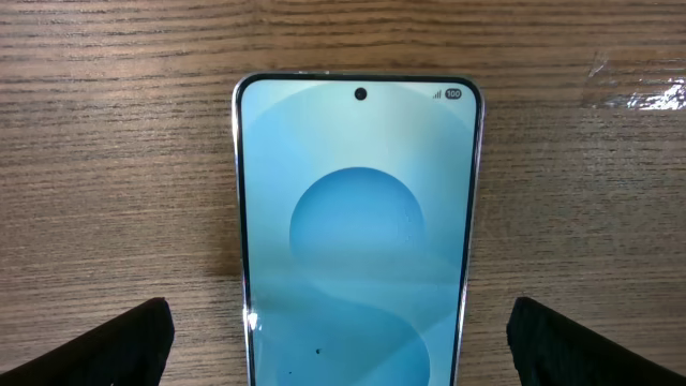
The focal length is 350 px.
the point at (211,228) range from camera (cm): 11.0
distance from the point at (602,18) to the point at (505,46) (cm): 3.1
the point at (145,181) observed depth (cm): 10.6
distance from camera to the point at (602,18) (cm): 10.4
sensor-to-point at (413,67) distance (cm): 10.4
